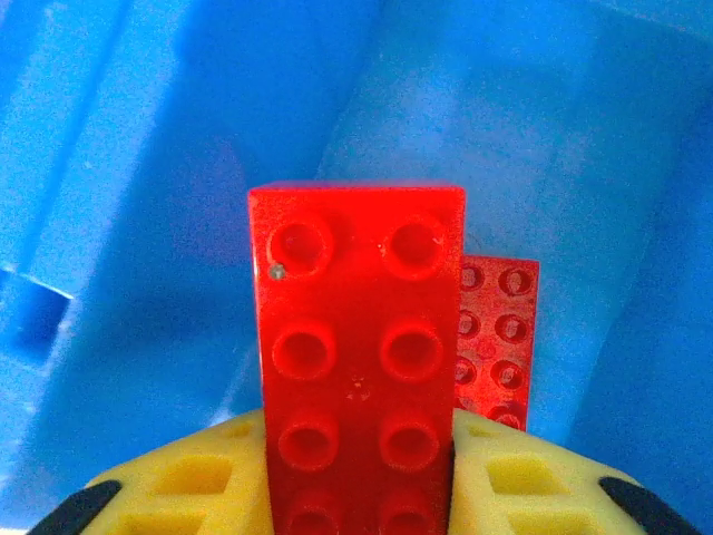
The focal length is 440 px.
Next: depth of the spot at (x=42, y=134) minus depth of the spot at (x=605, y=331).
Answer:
-0.10 metres.
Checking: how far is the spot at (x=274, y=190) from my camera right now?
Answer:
0.06 metres.
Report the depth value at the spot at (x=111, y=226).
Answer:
0.07 metres.
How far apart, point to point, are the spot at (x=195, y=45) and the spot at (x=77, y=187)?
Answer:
0.03 metres.
